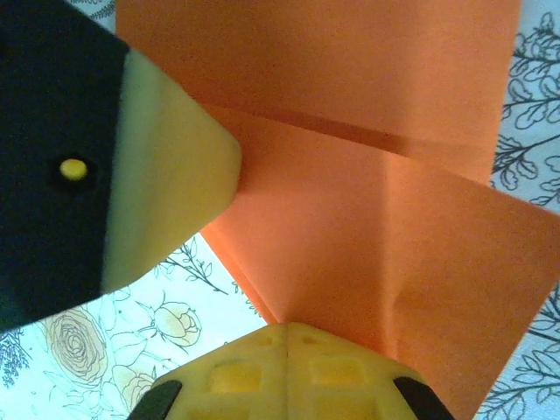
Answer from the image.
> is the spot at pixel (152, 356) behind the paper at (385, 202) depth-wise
Yep
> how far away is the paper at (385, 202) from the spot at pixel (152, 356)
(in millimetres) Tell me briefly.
The straight-line distance between the spot at pixel (152, 356) and the paper at (385, 202) is 98 millimetres.
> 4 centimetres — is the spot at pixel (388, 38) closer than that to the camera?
Nope
